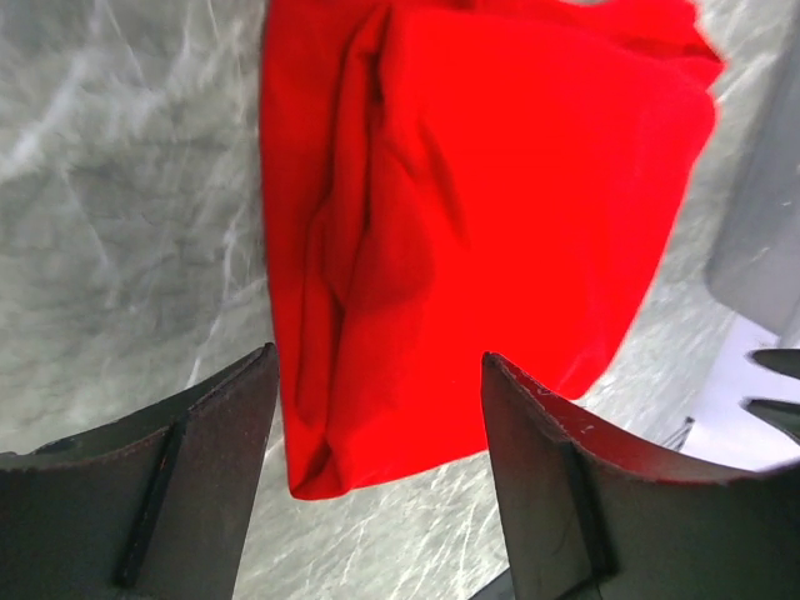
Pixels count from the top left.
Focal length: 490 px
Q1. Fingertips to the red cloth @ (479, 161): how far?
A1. 76mm

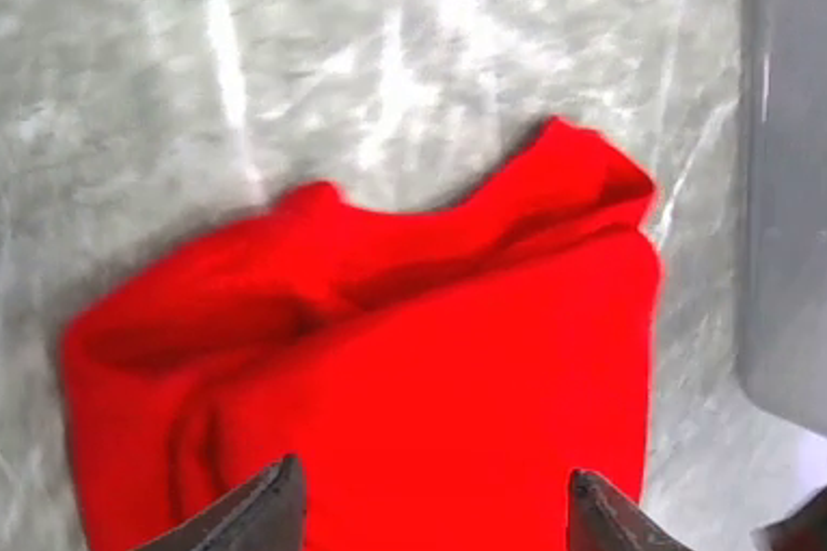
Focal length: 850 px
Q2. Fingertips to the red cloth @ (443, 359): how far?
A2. 102mm

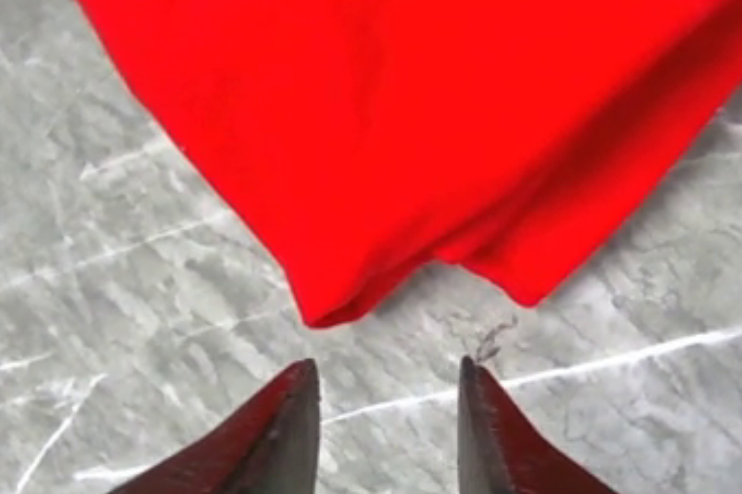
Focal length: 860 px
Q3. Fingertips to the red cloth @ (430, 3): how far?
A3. 101mm

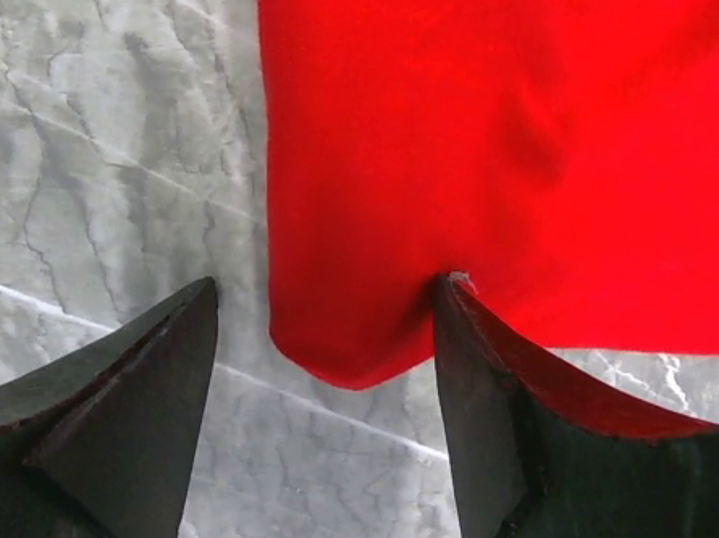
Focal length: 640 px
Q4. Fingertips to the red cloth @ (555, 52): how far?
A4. 76mm

